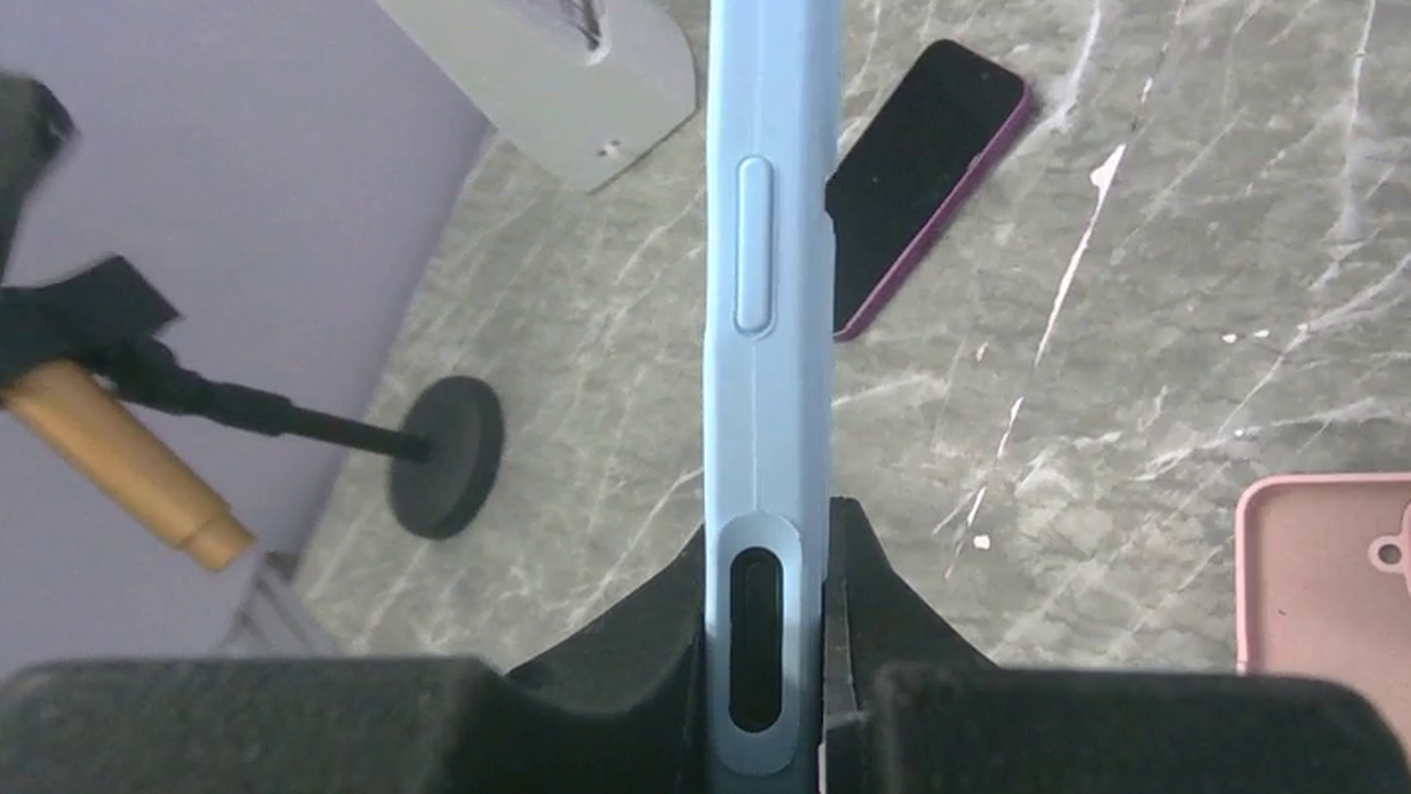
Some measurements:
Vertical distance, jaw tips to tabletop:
20.5 centimeters
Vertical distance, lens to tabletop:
32.5 centimeters
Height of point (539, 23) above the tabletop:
9.8 centimeters
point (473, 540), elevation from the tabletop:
0.0 centimeters
